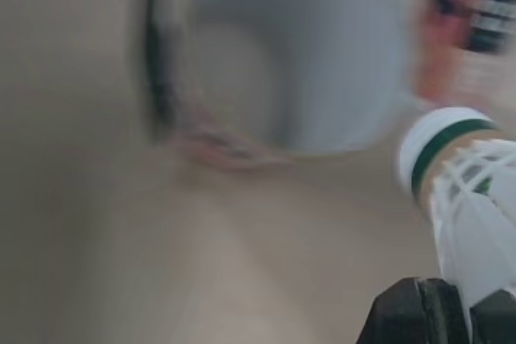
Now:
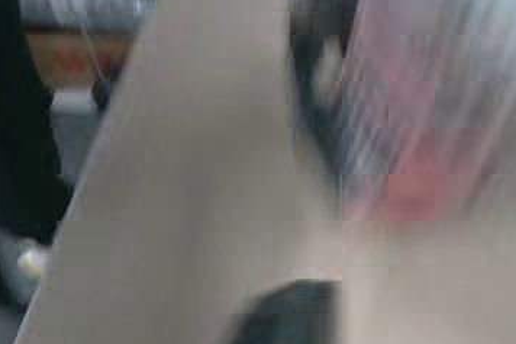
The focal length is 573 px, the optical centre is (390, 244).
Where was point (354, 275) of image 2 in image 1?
[238, 287]
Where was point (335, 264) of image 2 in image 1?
[214, 276]
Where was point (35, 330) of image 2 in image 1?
out of view
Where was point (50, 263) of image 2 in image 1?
out of view
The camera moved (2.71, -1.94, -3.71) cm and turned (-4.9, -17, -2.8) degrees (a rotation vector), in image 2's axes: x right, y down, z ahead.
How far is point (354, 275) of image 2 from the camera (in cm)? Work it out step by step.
Match in image 1: (238, 287)
Lens distortion: small
Without the rotation = (238, 287) rotated by (4.9, 17, 2.8) degrees = (411, 234)
Disparity in x = 411 - 354 = 57 px
Pixels from centre = 411 - 390 = 21 px
Depth = (focal length × move right - pixels from centre × move ahead) / disparity = (573 × 2.71 - 21 × (-3.71)) / 57 = (1552.83 - (-77.91)) / 57 = 1630.74 / 57 = 28.6 cm
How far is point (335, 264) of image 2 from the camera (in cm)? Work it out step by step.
Match in image 1: (214, 276)
Lens distortion: small
Without the rotation = (214, 276) rotated by (4.9, 17, 2.8) degrees = (389, 222)
Disparity in x = 389 - 335 = 54 px
Pixels from centre = 389 - 390 = -1 px
Depth = (focal length × move right - pixels from centre × move ahead) / disparity = (573 × 2.71 - (-1) × (-3.71)) / 54 = (1552.83 - 3.71) / 54 = 1549.12 / 54 = 28.7 cm
